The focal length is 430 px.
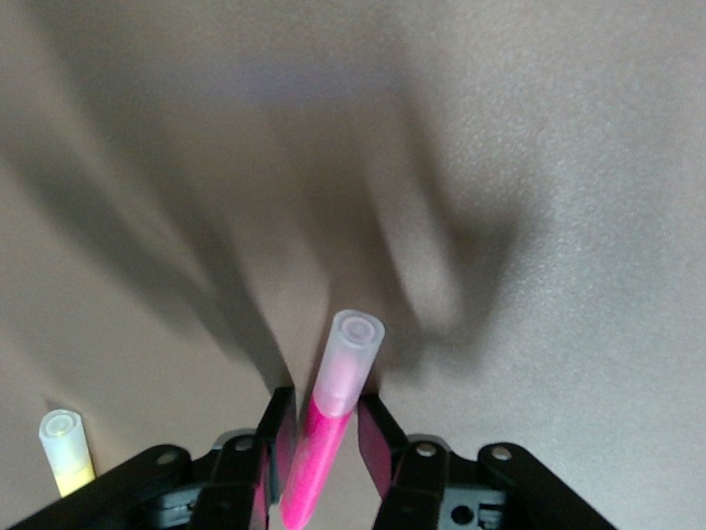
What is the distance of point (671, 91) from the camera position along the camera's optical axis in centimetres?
8.1

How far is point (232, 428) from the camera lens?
0.175m

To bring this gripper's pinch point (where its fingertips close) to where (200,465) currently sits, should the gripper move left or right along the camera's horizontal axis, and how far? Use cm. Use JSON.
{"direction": "left", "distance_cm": 3.3}

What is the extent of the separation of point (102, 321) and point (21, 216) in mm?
42

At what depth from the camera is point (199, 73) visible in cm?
9.3

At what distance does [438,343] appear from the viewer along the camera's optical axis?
5.09 inches

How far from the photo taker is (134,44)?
92mm

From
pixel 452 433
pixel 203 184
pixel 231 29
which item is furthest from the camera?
pixel 452 433

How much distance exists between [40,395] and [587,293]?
216 mm

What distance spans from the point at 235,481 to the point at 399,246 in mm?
69

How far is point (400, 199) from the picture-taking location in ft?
0.340

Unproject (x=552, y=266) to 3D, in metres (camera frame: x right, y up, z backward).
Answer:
(0.050, 0.001, -0.108)

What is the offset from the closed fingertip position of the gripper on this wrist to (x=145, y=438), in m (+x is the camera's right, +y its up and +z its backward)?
(-0.085, -0.014, -0.027)

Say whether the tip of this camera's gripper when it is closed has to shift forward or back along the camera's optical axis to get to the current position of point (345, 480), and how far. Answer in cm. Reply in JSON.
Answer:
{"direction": "forward", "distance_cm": 2.1}

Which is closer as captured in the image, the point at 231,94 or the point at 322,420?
the point at 231,94

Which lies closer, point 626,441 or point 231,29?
point 231,29

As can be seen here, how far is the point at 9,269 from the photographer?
140 mm

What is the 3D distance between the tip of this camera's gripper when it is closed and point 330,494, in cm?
5.0

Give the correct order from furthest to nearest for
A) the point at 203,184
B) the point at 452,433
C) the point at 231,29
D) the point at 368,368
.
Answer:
the point at 452,433
the point at 368,368
the point at 203,184
the point at 231,29

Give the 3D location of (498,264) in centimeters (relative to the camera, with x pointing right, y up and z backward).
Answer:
(3.7, 0.1, -11.0)

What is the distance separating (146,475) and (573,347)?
0.119 metres

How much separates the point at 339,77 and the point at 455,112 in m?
0.025

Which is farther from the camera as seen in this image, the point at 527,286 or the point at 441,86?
the point at 527,286

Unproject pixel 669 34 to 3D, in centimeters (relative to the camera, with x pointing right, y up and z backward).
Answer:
(5.6, 4.2, -7.6)

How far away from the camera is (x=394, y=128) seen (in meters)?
0.094

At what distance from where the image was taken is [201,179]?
10.9 centimetres

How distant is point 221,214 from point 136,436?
134 millimetres
